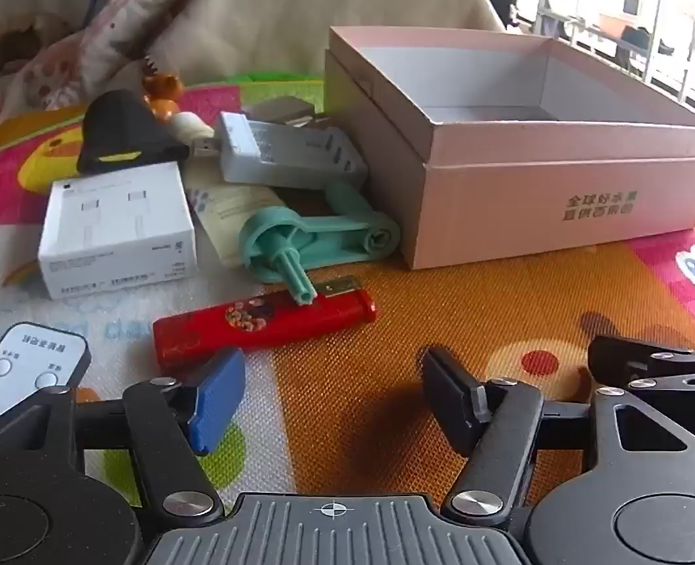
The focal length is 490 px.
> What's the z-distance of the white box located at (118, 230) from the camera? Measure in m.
Around 0.188 m.
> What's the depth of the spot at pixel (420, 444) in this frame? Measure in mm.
Roughly 149 mm from the viewpoint.
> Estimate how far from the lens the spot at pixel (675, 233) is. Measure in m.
The depth is 0.250 m.
